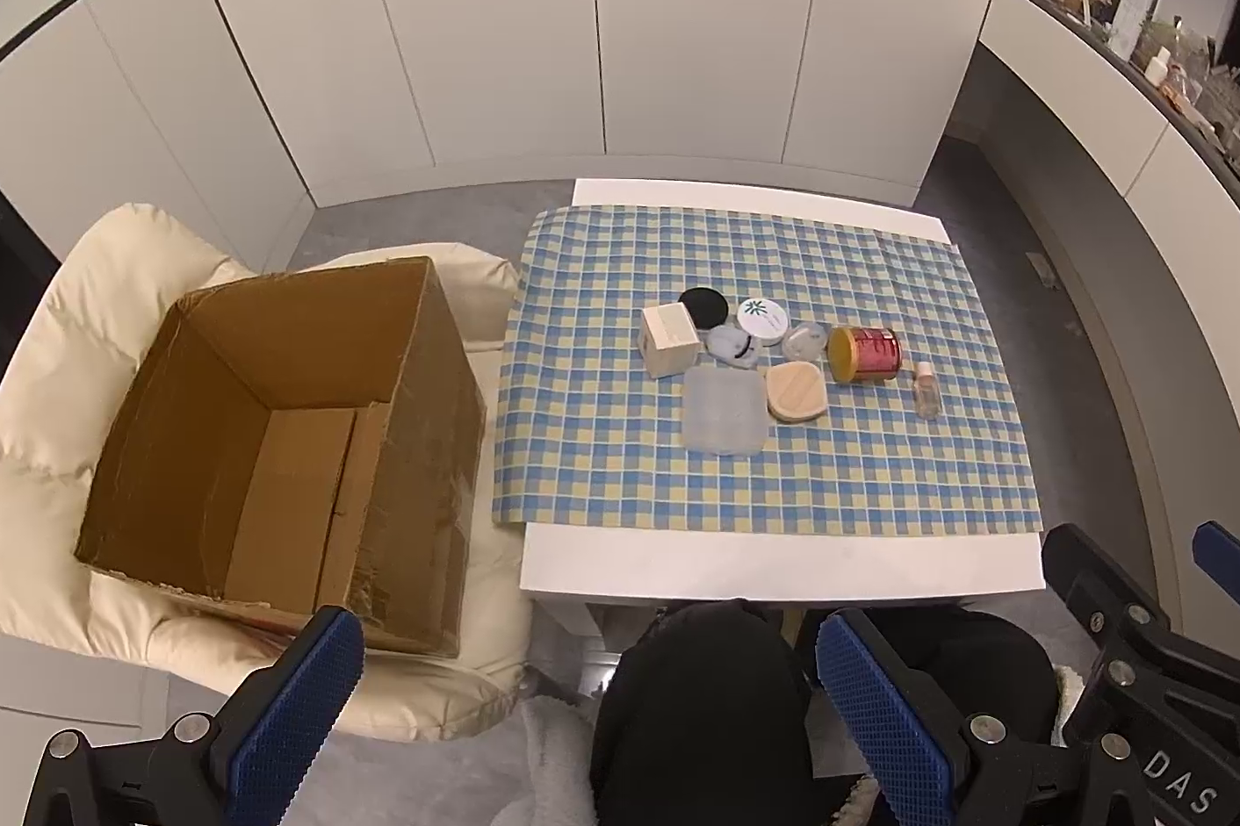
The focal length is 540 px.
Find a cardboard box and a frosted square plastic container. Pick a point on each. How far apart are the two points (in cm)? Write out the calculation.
Cardboard box: at (287, 461), depth ~ 56.6 cm
Frosted square plastic container: at (722, 401), depth ~ 49.9 cm
Gap in the image plane ~ 48.3 cm
Depth gap = 56.6 - 49.9 = 6.7 cm
Distance = sqrt(gap in the image plane**2 + depth gap**2) = sqrt(48.3**2 + 6.7**2) = 48.8 cm
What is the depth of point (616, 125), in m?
1.184
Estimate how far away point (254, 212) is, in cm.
112.3
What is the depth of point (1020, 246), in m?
1.224
